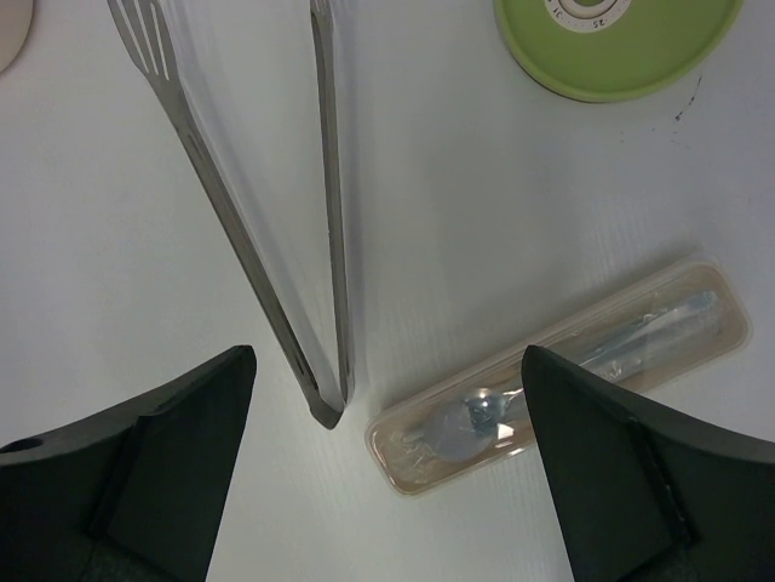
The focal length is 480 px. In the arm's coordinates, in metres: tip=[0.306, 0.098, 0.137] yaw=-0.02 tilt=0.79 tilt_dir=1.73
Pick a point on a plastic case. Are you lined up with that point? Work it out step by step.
Plastic case: at (682, 318)
Where the gripper would land, going straight down: (429, 310)
Gap right in the picture ≈ 0.131 m
Gap up in the picture ≈ -0.002 m
Picture right, in the arm's axes = (cos(yaw), sin(yaw)) = (cos(-0.02), sin(-0.02)) = (1.000, -0.020)
Picture up, in the arm's axes = (-sin(yaw), cos(yaw)) = (0.020, 1.000)
Move = gap right × picture right + gap up × picture up = 0.131 × (1.000, -0.020) + (-0.002) × (0.020, 1.000) = (0.131, -0.005) m
Goal = tip + move = (0.306, 0.098) + (0.131, -0.005) = (0.437, 0.093) m
Length of the move = √(0.131² + (-0.005)²) = 0.131 m
Lined up (within 0.02 m)? 0.131 ≥ 0.02, so no
